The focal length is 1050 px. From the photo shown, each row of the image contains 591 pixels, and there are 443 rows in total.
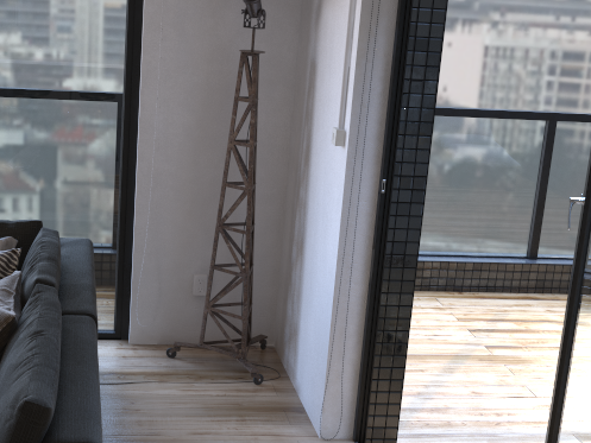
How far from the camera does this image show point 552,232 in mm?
6404

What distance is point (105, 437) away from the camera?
393 cm

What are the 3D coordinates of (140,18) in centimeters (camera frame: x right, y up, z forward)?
(-67, 89, 457)

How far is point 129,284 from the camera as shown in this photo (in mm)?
4860

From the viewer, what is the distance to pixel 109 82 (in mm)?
4645

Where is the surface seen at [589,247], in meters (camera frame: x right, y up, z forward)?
(1.03, -0.09, 3.81)

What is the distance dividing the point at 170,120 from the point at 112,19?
508 mm

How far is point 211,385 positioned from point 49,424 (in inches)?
74.8

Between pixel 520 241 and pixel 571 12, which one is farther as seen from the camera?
pixel 571 12

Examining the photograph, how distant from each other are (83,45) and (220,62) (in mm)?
605

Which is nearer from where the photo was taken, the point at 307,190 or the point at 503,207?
the point at 307,190

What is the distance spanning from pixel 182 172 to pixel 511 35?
3771 cm

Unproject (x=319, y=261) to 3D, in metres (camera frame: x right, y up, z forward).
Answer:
(0.09, -0.16, 4.18)

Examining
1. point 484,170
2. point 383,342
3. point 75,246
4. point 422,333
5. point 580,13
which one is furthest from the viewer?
point 580,13

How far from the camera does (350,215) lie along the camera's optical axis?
153 inches

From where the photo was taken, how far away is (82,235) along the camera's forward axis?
4795 mm

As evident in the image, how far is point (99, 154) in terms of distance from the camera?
4717 mm

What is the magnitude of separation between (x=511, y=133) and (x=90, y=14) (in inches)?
107

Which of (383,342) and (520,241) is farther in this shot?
(520,241)

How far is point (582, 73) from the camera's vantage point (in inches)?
1595

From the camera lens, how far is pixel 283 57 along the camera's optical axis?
469 centimetres

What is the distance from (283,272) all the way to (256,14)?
3.94 feet

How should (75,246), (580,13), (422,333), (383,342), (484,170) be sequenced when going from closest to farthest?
(383,342) → (75,246) → (422,333) → (484,170) → (580,13)
